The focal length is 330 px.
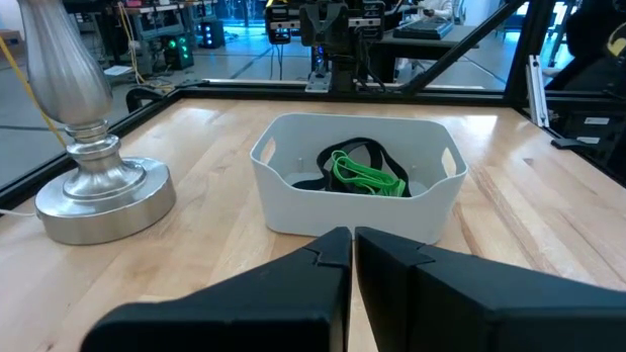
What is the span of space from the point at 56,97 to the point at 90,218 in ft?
0.369

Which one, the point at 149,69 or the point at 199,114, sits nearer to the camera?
the point at 199,114

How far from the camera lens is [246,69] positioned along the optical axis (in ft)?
11.092

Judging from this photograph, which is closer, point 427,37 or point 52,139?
point 427,37

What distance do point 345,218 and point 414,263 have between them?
242 millimetres

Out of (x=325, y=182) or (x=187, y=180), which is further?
(x=187, y=180)

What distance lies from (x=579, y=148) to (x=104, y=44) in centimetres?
440.3

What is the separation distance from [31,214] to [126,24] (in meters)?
3.921

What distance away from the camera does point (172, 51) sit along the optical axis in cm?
368.7

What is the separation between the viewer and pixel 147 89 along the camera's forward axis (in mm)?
677

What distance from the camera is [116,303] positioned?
10.26 inches

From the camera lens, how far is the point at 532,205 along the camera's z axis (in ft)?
1.226

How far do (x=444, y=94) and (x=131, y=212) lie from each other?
0.647 meters

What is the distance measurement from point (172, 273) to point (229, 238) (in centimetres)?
6.2

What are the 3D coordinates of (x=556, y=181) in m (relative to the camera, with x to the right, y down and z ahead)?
(0.319, 0.007, 0.419)

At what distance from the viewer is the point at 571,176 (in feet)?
1.417

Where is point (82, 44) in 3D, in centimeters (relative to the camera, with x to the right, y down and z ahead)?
(-20.7, -11.8, 29.5)

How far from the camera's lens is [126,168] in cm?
35.9

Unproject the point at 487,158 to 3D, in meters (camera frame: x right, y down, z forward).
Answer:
(0.258, -0.026, 0.478)

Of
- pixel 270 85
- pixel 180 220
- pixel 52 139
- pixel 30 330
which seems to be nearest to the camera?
pixel 30 330

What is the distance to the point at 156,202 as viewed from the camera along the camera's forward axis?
35.0 cm

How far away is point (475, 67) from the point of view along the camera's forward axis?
3428mm

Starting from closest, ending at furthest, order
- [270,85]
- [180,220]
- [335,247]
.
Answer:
1. [335,247]
2. [180,220]
3. [270,85]
